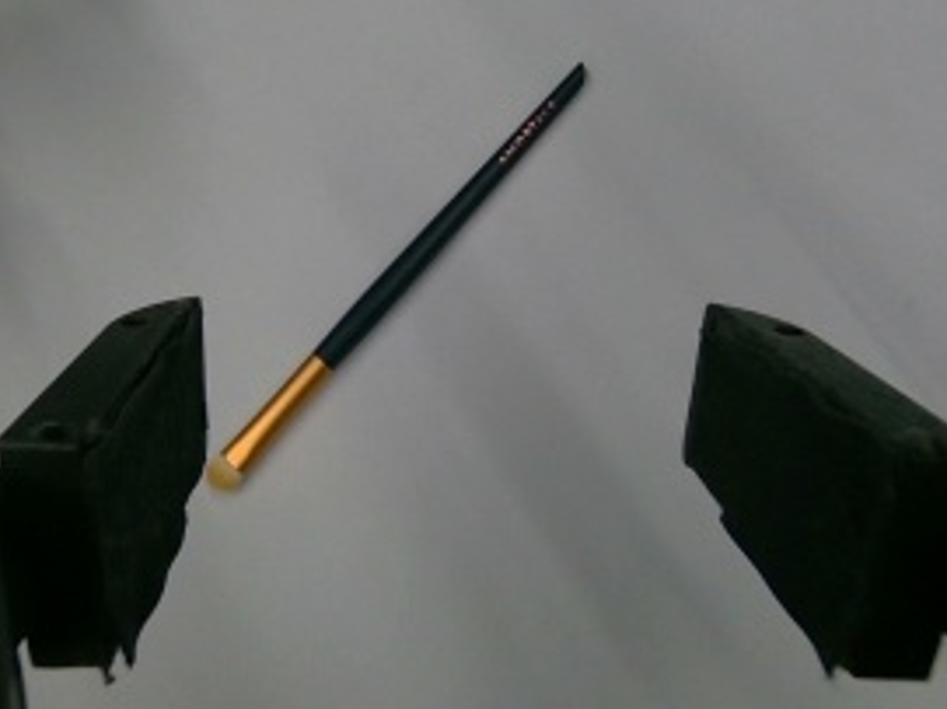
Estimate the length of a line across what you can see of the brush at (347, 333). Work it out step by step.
Physical size: about 15.4 cm
Edges: (213, 486), (582, 66)
Size in pixels = sqrt((582 - 213)^2 + (486 - 66)^2) = 559 px
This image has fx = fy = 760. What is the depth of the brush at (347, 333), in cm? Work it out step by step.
Depth = focal length * physical size / size in pixels = 760 * 15.4 / 559 = 20.9 cm
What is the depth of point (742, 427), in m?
0.089
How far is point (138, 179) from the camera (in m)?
0.231
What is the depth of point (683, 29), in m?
0.216
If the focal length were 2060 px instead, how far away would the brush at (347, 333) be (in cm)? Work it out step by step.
Depth = focal length * physical size / size in pixels = 2060 * 15.4 / 559 = 56.8 cm
